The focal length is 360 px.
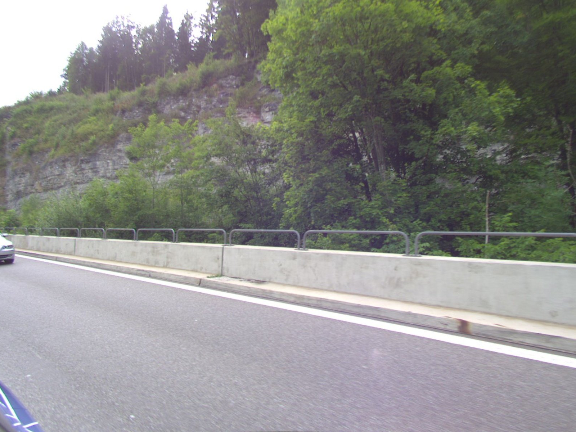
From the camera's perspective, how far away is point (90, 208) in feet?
90.9

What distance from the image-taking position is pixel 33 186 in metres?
55.2

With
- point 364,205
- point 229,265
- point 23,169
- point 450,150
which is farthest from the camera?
point 23,169

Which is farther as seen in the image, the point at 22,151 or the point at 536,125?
the point at 22,151

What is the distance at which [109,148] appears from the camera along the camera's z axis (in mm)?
51641

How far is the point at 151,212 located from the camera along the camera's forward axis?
1229 inches

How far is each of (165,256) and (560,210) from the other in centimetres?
1324

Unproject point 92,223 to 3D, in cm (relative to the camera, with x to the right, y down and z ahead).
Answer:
(-1516, 59, 2780)

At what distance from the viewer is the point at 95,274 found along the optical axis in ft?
34.8

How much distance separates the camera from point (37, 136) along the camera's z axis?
6279cm

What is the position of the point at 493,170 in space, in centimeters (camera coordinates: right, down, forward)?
(892, -191, 1564)

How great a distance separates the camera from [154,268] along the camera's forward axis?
1068 cm

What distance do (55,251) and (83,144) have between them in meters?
44.8

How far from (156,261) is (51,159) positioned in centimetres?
5523

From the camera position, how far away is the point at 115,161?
50.8 meters

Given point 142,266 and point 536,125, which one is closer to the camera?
point 142,266

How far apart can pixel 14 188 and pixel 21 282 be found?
5993 centimetres

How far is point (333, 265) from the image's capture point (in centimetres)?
670

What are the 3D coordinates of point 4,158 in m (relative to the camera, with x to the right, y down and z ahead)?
(-51.09, -9.99, 64.49)

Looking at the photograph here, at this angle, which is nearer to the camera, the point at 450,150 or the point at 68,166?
the point at 450,150

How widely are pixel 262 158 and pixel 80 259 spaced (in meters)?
9.80

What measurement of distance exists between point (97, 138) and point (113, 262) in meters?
48.5

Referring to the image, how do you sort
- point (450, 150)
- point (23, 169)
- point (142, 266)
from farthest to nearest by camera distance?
point (23, 169), point (450, 150), point (142, 266)
